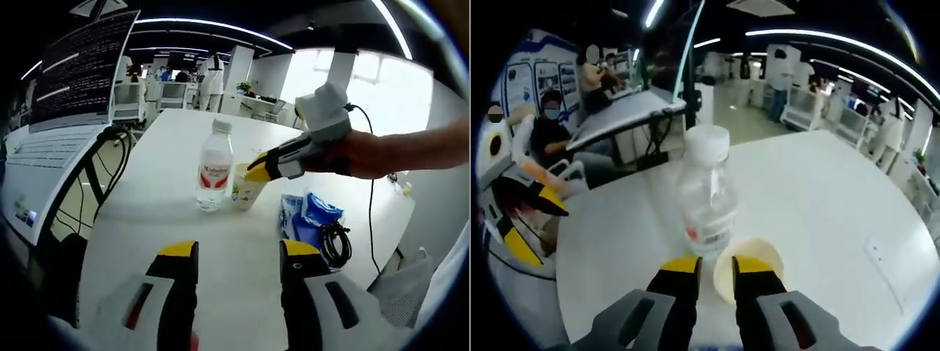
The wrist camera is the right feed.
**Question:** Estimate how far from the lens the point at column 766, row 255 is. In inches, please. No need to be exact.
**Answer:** 5 inches from the camera.

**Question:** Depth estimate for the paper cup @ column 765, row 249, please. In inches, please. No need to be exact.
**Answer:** Estimated at 5 inches.

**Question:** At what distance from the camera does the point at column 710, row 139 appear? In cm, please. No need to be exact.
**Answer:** Roughly 10 centimetres from the viewpoint.

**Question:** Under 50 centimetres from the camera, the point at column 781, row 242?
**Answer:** Yes

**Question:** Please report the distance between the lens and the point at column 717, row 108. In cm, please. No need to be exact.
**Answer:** 315 centimetres, roughly.

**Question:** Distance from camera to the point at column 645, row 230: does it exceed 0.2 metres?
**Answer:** Yes

